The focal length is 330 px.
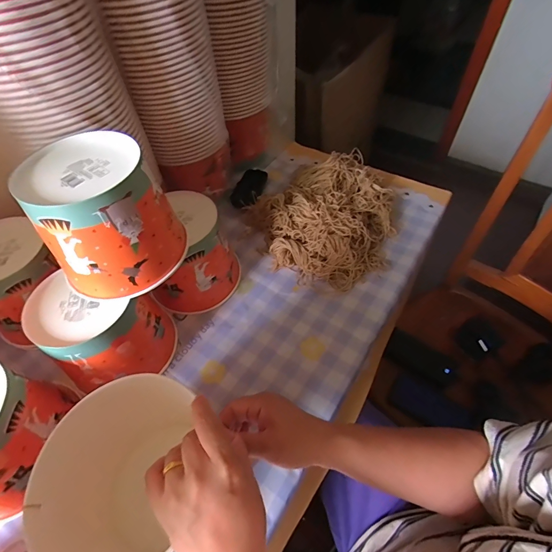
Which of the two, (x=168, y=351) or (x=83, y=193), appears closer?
(x=83, y=193)

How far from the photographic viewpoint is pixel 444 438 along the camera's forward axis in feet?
1.134

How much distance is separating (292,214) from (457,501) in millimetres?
451

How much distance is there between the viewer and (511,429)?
1.114 ft

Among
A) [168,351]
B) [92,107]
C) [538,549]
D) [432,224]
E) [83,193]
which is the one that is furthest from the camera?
[432,224]

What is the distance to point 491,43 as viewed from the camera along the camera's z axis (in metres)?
1.229

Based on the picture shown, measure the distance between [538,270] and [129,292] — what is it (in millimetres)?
947

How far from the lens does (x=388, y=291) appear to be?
21.73 inches

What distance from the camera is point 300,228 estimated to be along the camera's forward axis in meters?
0.584

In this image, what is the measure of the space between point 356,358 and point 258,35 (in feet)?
1.868

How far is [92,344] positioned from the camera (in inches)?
15.20

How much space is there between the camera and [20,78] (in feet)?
1.117

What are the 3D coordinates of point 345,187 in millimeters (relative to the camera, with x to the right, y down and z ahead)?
(140, -179, 671)

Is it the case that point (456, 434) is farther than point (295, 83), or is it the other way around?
point (295, 83)

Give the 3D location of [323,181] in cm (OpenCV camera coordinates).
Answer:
(9.3, -18.3, 64.2)

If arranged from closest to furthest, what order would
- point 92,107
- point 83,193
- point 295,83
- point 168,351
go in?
point 83,193, point 92,107, point 168,351, point 295,83

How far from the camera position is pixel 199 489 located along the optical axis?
23.5 cm

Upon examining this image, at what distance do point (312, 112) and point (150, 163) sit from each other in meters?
0.800

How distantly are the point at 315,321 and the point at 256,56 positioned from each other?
0.491 m

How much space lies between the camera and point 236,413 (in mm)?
344

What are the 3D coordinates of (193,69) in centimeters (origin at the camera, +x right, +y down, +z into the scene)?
(-11.8, -29.8, 47.7)

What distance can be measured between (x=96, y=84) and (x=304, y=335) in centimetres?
42.4

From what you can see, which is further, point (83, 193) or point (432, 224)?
point (432, 224)
